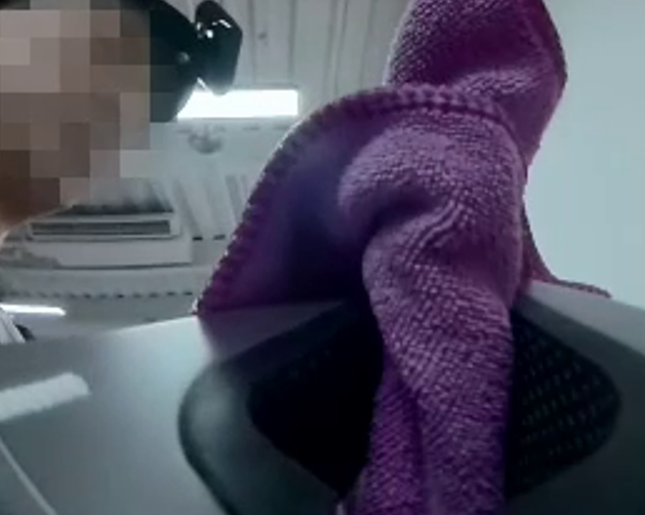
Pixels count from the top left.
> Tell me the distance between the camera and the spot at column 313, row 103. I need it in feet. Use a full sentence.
Measured from the camera, the spot at column 313, row 103 is 8.4 ft away.
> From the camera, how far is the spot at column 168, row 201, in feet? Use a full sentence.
The spot at column 168, row 201 sits 11.5 ft from the camera.
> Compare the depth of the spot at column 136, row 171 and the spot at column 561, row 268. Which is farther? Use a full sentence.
In this photo, of the spot at column 136, row 171 and the spot at column 561, row 268, the more distant one is the spot at column 136, row 171.
